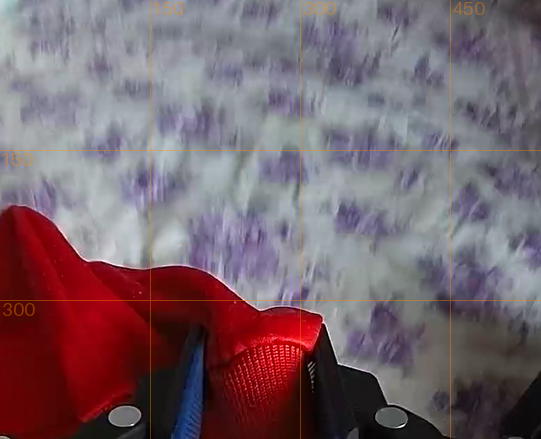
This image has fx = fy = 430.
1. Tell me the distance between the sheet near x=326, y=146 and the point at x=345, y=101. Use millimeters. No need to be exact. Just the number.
75
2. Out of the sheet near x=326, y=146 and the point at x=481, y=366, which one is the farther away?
sheet near x=326, y=146
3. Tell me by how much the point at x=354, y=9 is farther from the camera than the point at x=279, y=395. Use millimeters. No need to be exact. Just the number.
337
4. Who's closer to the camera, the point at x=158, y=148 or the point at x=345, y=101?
point at x=158, y=148
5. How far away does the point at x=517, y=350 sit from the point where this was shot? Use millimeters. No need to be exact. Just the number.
228
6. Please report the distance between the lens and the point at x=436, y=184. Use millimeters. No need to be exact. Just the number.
337
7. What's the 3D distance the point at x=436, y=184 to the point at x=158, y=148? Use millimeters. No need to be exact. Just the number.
232
